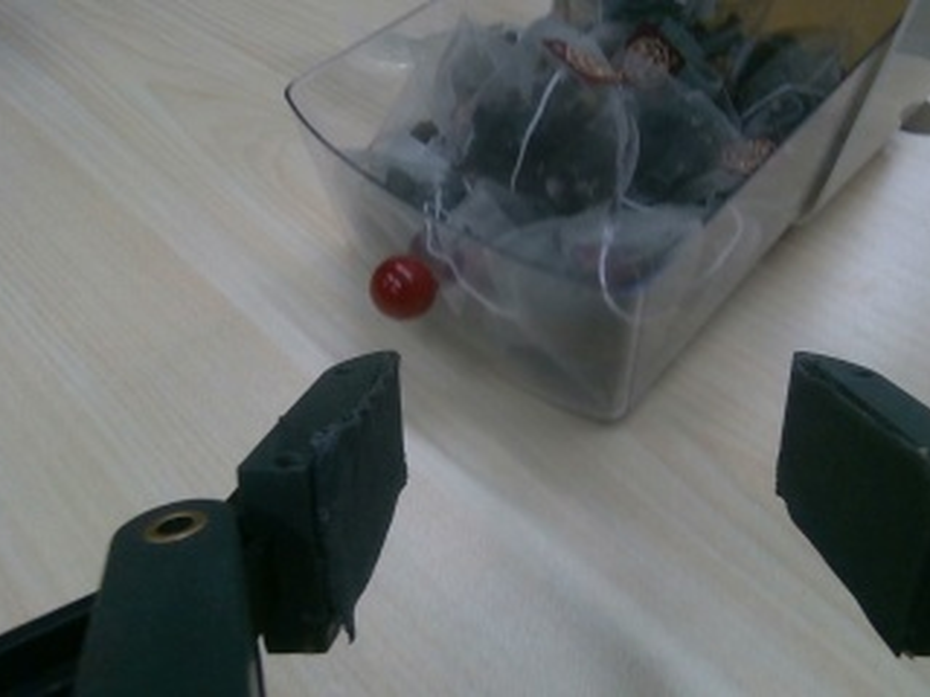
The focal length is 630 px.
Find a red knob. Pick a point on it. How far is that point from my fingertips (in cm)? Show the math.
Where the fingertips would meet: at (583, 385), depth: about 11.2 cm
Red knob: at (402, 286), depth: about 16.4 cm
Forward = object depth - fingertip depth = 16.4 - 11.2 = 5.2 cm
Right of the fingertips: about -4.3 cm
Down from the fingertips: about -2.3 cm
Straight-line distance = sqrt(forward^2 + right^2 + down^2) = sqrt(5.2^2 + (-4.3)^2 + (-2.3)^2) = 7.1 cm
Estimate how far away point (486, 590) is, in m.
0.15
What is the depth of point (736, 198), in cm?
14.9
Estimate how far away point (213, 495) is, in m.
0.16
